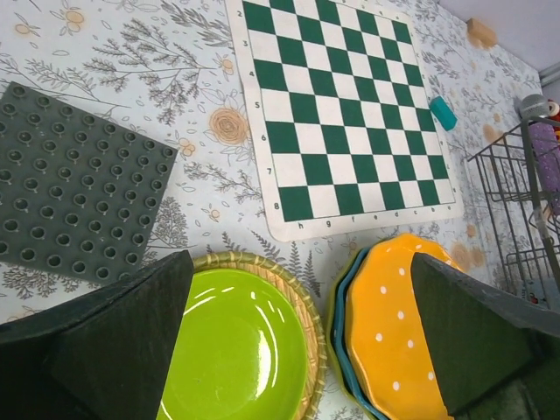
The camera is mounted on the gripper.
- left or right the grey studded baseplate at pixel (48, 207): Left
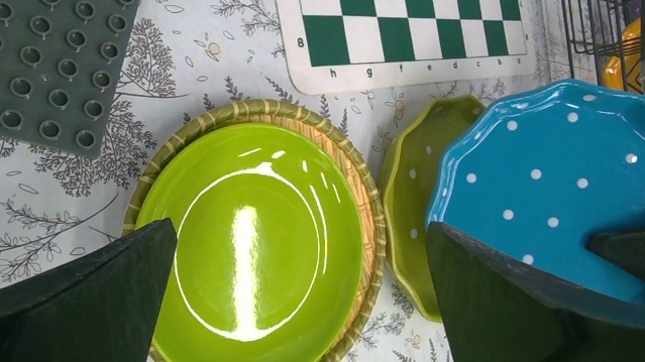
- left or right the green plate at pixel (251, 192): Left
